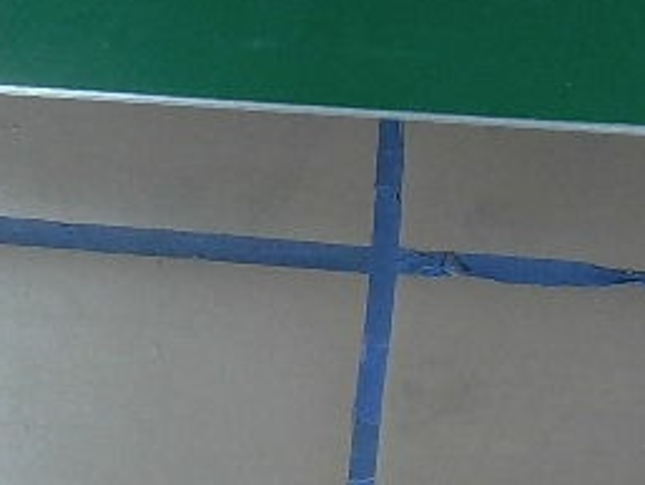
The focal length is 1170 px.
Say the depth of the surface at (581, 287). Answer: Estimated at 443 millimetres.
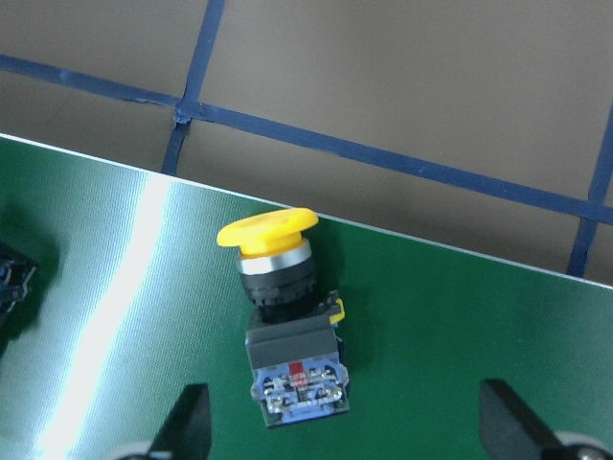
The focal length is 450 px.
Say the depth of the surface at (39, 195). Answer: Estimated at 200 millimetres.
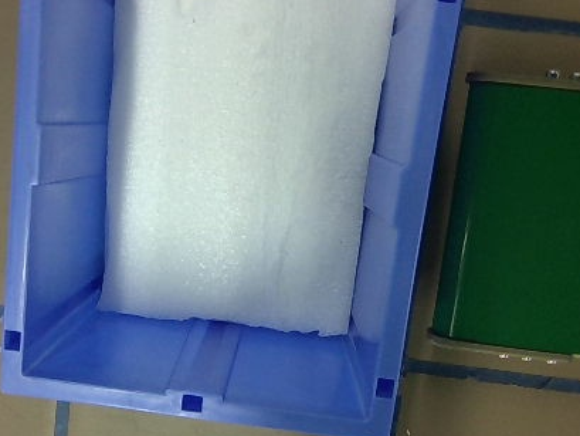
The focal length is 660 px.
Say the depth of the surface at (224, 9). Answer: Estimated at 409 millimetres.
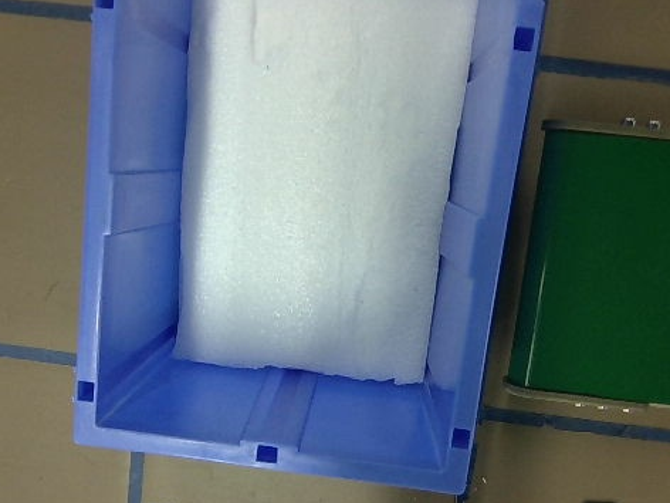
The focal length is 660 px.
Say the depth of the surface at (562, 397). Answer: Estimated at 384 millimetres.
